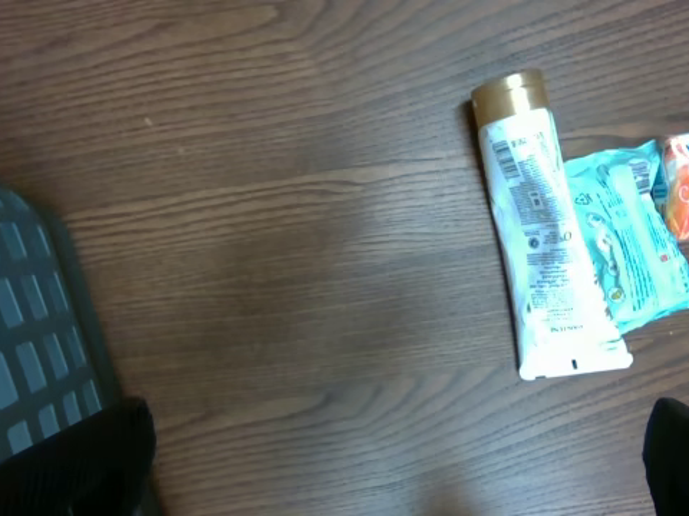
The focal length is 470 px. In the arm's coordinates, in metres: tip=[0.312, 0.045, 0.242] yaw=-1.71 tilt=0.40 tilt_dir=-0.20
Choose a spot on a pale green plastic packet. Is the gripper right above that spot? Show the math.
Pale green plastic packet: at (645, 277)
Going straight down, the gripper lands at: (380, 286)
Error right in the picture ≈ 0.181 m
Error up in the picture ≈ 0.010 m
Picture right, in the arm's axes = (cos(yaw), sin(yaw)) = (cos(-1.71), sin(-1.71)) = (-0.139, -0.990)
Picture up, in the arm's axes = (-sin(yaw), cos(yaw)) = (0.990, -0.139)
Move = error right * picture right + error up * picture up = 0.181 * (-0.139, -0.990) + 0.010 * (0.990, -0.139) = (-0.015, -0.181) m
Goal = tip + move = (0.312, 0.045) + (-0.015, -0.181) = (0.297, -0.136) m
Distance to move = sqrt((-0.015)^2 + (-0.181)^2) = 0.182 m
Lined up (within 0.02 m)? 0.182 >= 0.02, so no
